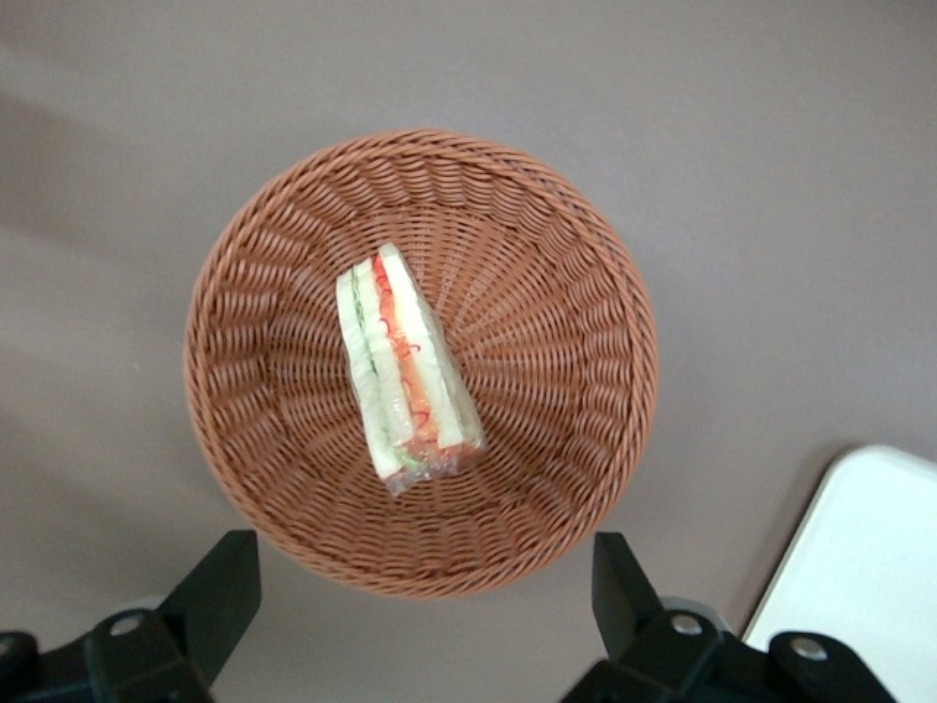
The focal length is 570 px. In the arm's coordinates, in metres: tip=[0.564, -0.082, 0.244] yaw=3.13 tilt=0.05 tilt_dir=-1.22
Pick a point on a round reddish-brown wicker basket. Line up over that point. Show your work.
Round reddish-brown wicker basket: pixel (555, 324)
Where the gripper would land: (451, 436)
Offset right in the image ~ 0.065 m
Offset up in the image ~ 0.049 m
Image right, in the arm's axes = (cos(yaw), sin(yaw)) = (cos(3.13), sin(3.13)) = (-1.000, 0.012)
Image up, in the arm's axes = (-sin(yaw), cos(yaw)) = (-0.012, -1.000)
Move = offset right * image right + offset up * image up = 0.065 * (-1.000, 0.012) + 0.049 * (-0.012, -1.000) = (-0.066, -0.048) m
Target = tip + move = (0.564, -0.082) + (-0.066, -0.048) = (0.498, -0.130) m
Distance to move = sqrt((-0.066)**2 + (-0.048)**2) = 0.082 m
Lined up to begin with (within 0.02 m)? 0.082 >= 0.02, so no
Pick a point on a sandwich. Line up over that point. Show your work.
Sandwich: pixel (403, 369)
Where the gripper would land: (451, 436)
Offset right in the image ~ -0.026 m
Offset up in the image ~ 0.030 m
Image right, in the arm's axes = (cos(yaw), sin(yaw)) = (cos(3.13), sin(3.13)) = (-1.000, 0.012)
Image up, in the arm's axes = (-sin(yaw), cos(yaw)) = (-0.012, -1.000)
Move = offset right * image right + offset up * image up = -0.026 * (-1.000, 0.012) + 0.030 * (-0.012, -1.000) = (0.026, -0.030) m
Target = tip + move = (0.564, -0.082) + (0.026, -0.030) = (0.590, -0.112) m
Distance to move = sqrt(0.026**2 + (-0.030)**2) = 0.040 m
Lined up to begin with (within 0.02 m)? 0.040 >= 0.02, so no
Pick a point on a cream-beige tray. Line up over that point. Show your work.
Cream-beige tray: pixel (863, 557)
Where the gripper would land: (451, 436)
Offset right in the image ~ 0.298 m
Offset up in the image ~ -0.129 m
Image right, in the arm's axes = (cos(yaw), sin(yaw)) = (cos(3.13), sin(3.13)) = (-1.000, 0.012)
Image up, in the arm's axes = (-sin(yaw), cos(yaw)) = (-0.012, -1.000)
Move = offset right * image right + offset up * image up = 0.298 * (-1.000, 0.012) + (-0.129) * (-0.012, -1.000) = (-0.296, 0.133) m
Target = tip + move = (0.564, -0.082) + (-0.296, 0.133) = (0.268, 0.051) m
Distance to move = sqrt((-0.296)**2 + 0.133**2) = 0.325 m
Lined up to begin with (within 0.02 m)? 0.325 >= 0.02, so no
